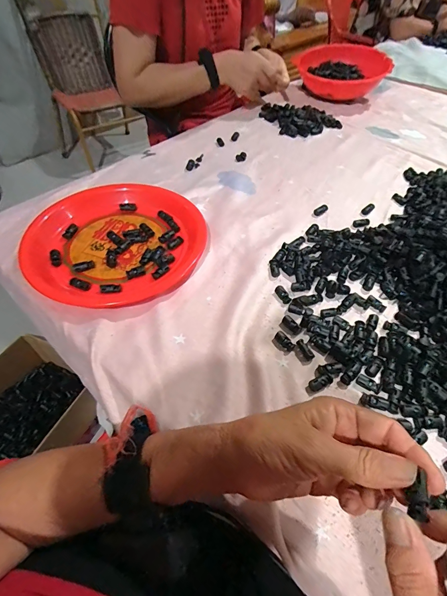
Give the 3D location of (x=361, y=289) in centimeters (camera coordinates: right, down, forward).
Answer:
(19.8, -1.2, 44.5)

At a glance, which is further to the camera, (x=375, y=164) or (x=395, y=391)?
(x=375, y=164)

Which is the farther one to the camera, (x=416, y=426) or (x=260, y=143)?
(x=260, y=143)

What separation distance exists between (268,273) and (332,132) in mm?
489

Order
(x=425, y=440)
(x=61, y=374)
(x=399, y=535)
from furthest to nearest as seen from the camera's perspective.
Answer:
(x=61, y=374), (x=425, y=440), (x=399, y=535)

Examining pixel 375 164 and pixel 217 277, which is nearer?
pixel 217 277

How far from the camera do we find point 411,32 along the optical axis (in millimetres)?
1149

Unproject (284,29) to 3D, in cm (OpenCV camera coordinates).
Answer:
(35.5, -156.5, 187.2)

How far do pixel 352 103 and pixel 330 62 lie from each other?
0.13 metres

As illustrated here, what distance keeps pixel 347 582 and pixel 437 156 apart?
0.78 metres

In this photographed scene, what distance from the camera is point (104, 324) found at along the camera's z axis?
0.39 metres

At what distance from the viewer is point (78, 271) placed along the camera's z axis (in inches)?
17.55

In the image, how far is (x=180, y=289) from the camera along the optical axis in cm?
43.3

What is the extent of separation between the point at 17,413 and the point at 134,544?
628 millimetres

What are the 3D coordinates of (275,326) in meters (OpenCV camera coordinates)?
(0.068, 0.038, 0.403)

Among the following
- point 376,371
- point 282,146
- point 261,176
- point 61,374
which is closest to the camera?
point 376,371

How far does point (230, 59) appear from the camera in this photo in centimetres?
70.0

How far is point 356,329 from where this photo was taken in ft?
1.29

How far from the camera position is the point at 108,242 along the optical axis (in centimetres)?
48.5

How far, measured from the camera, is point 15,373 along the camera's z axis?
0.74 metres

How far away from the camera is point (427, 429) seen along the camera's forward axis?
12.60 inches

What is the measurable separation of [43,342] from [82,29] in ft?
4.41

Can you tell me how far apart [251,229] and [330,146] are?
345 mm
